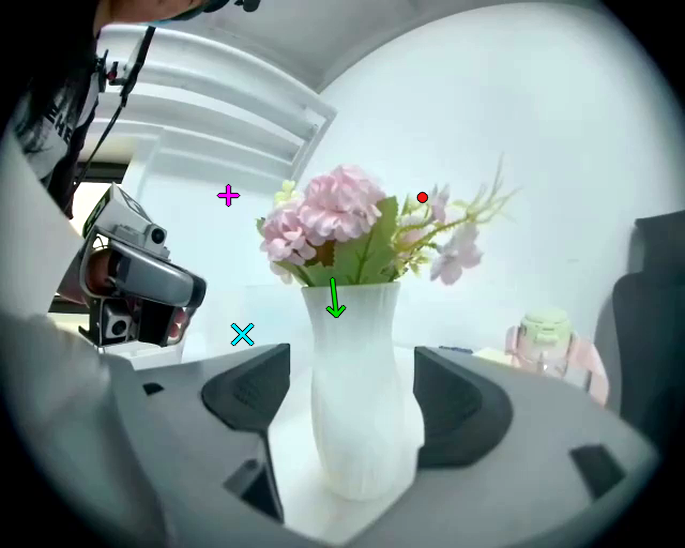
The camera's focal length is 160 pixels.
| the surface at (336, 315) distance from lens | 4.1 in |
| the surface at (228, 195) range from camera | 31.4 in |
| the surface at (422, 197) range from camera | 18.7 in |
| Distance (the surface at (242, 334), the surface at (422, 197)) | 31.0 in |
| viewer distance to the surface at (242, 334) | 20.2 in |
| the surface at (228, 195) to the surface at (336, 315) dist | 43.2 in |
